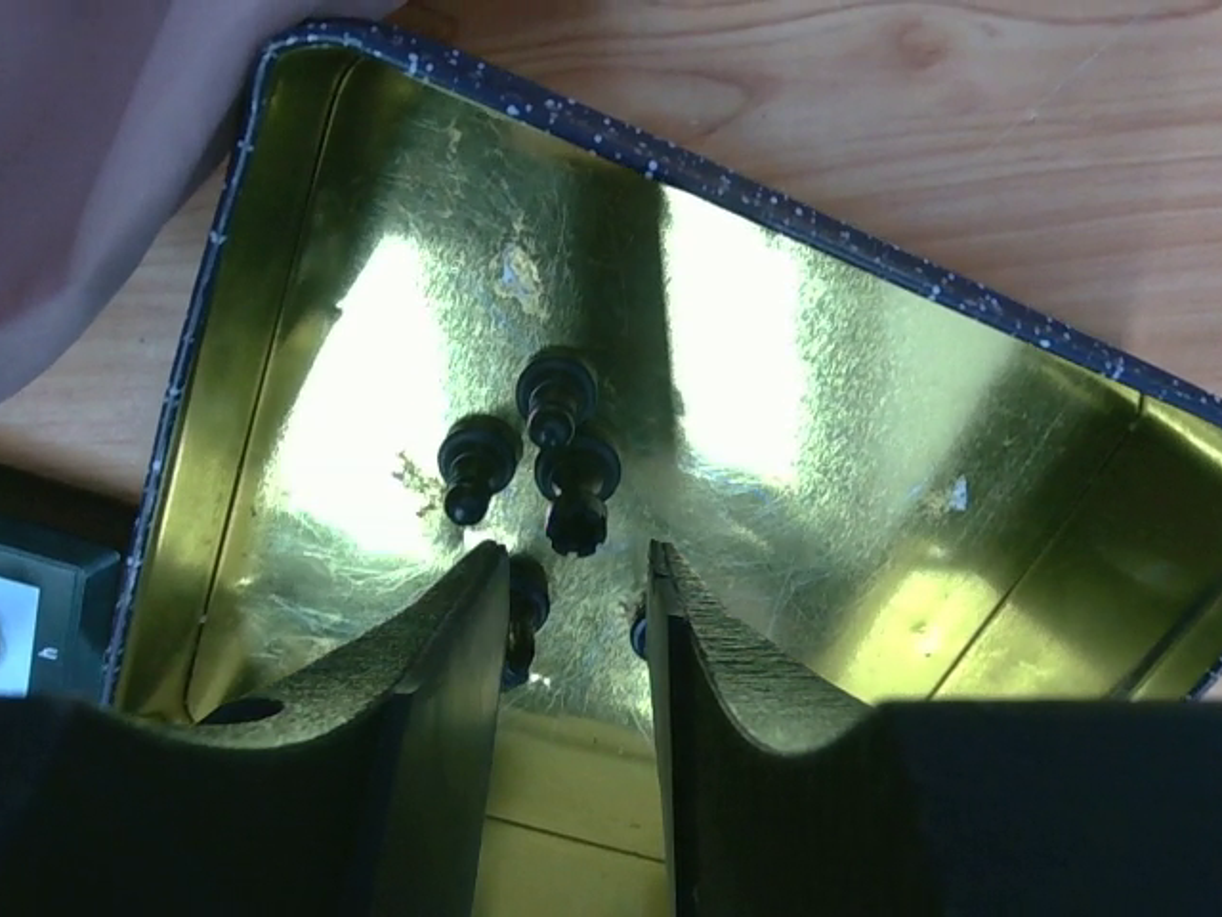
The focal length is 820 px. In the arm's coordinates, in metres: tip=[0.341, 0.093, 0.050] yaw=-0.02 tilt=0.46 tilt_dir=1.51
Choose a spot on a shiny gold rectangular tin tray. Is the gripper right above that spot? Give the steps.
Shiny gold rectangular tin tray: at (990, 516)
Where the gripper would land: (576, 561)
Gap right in the image ≈ 0.089 m
Gap up in the image ≈ -0.006 m (measured in the arm's xy plane; from this camera angle, the point appears above the landing spot)
Image right, in the arm's axes = (cos(yaw), sin(yaw)) = (cos(-0.02), sin(-0.02)) = (1.000, -0.020)
Image up, in the arm's axes = (-sin(yaw), cos(yaw)) = (0.020, 1.000)
Move = gap right * image right + gap up * image up = 0.089 * (1.000, -0.020) + (-0.006) * (0.020, 1.000) = (0.089, -0.008) m
New position = tip + move = (0.341, 0.093) + (0.089, -0.008) = (0.430, 0.085) m
Length of the move = sqrt(0.089^2 + (-0.008)^2) = 0.089 m
Lined up (within 0.02 m)? 0.089 >= 0.02, so no
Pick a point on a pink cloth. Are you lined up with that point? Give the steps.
Pink cloth: at (12, 115)
Where the gripper would land: (576, 561)
Gap right in the image ≈ -0.066 m
Gap up in the image ≈ 0.076 m
Image right, in the arm's axes = (cos(yaw), sin(yaw)) = (cos(-0.02), sin(-0.02)) = (1.000, -0.020)
Image up, in the arm's axes = (-sin(yaw), cos(yaw)) = (0.020, 1.000)
Move = gap right * image right + gap up * image up = -0.066 * (1.000, -0.020) + 0.076 * (0.020, 1.000) = (-0.064, 0.077) m
New position = tip + move = (0.341, 0.093) + (-0.064, 0.077) = (0.277, 0.170) m
Length of the move = sqrt((-0.064)^2 + 0.077^2) = 0.100 m
Lined up (within 0.02 m)? 0.100 >= 0.02, so no
